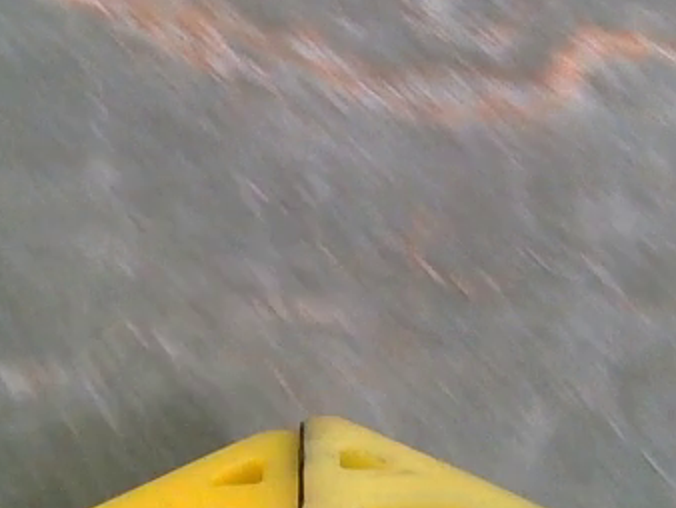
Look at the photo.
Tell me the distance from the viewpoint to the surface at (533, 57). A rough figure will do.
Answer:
It's 14 cm away.
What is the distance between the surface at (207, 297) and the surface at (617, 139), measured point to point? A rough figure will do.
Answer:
Approximately 9 cm.
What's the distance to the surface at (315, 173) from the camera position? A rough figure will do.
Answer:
12 cm.
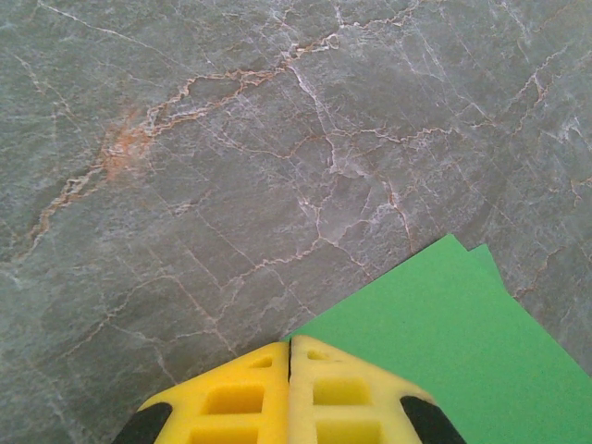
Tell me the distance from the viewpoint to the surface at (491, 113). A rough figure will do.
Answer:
It's 16 cm away.
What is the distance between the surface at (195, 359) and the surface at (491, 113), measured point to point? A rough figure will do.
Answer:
Approximately 16 cm.
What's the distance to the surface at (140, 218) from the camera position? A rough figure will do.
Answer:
9 cm.
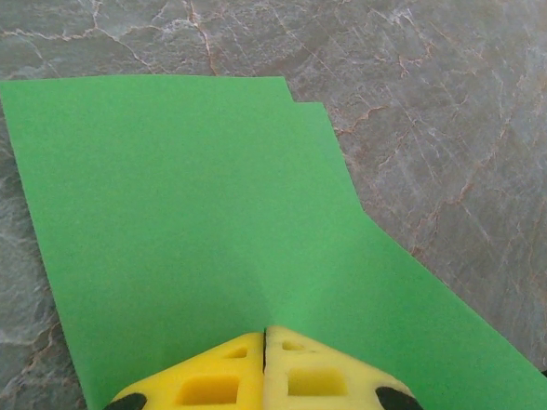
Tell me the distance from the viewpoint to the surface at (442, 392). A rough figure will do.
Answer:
It's 12 cm away.
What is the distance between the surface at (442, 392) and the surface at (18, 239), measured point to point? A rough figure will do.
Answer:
Approximately 13 cm.
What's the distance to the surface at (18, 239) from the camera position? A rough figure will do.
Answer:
8 cm.
